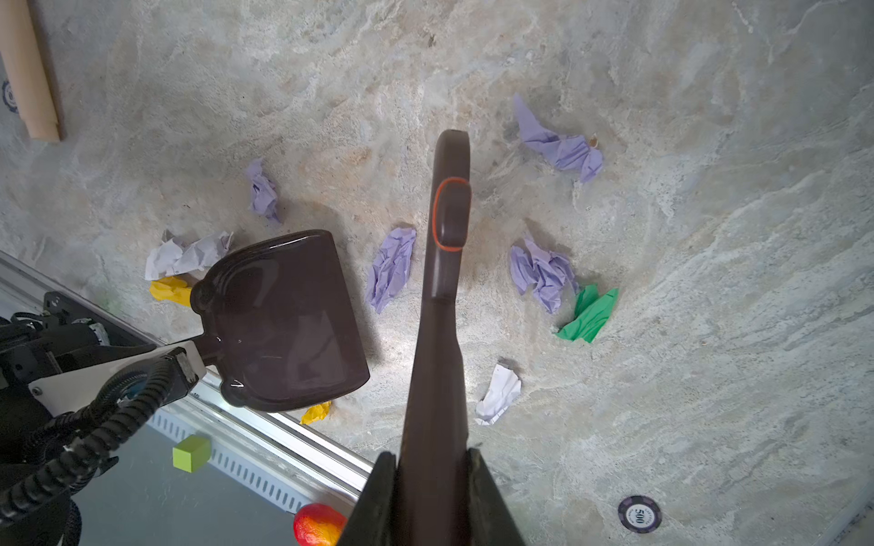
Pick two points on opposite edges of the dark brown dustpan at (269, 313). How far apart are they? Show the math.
Real span ~ 17.2 cm
Edges: (250, 246), (297, 409)
Span in pixels = sqrt((297 - 250)**2 + (409 - 246)**2) = 170 px
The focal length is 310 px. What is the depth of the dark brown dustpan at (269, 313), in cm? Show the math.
Distance = focal length * real span / span in pixels = 310 * 17.2 / 170 = 31.4 cm
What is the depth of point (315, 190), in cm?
34.5
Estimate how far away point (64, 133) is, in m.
0.409
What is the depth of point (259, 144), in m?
0.350
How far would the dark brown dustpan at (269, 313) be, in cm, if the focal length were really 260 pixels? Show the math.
Distance = focal length * real span / span in pixels = 260 * 17.2 / 170 = 26.3 cm
